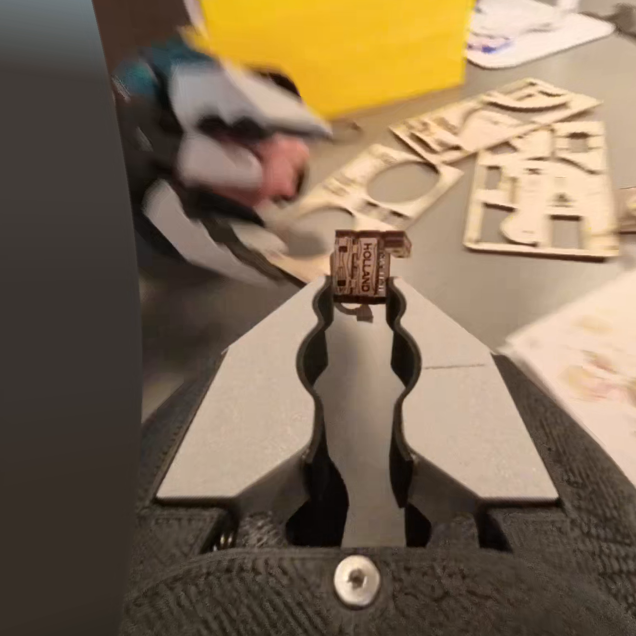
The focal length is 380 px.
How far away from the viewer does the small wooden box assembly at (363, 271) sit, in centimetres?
Somewhere near 13.6 centimetres.
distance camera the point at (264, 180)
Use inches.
That's 9.7 inches.
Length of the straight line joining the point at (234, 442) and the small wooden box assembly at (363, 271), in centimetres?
I'd say 7.9 centimetres.
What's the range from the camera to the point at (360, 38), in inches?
The camera is 14.4 inches from the point at (360, 38).
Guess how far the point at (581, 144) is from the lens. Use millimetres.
298 millimetres, roughly.
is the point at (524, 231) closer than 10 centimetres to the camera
no
